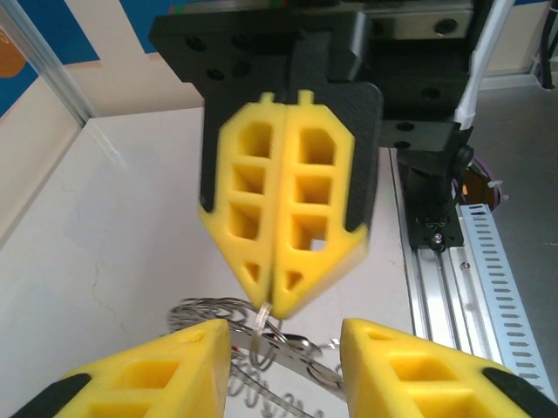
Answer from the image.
Input: Check whether the aluminium rail located at (470, 292) sits less than 20 cm away from the jaw tips. (yes/no)
Output: No
